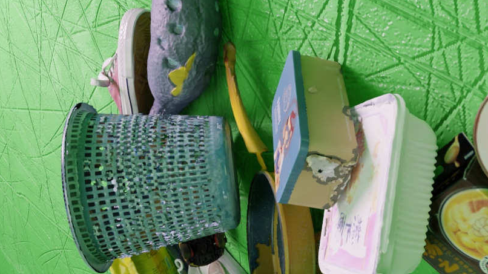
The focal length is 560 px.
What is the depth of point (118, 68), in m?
0.802
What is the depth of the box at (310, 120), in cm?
57.9
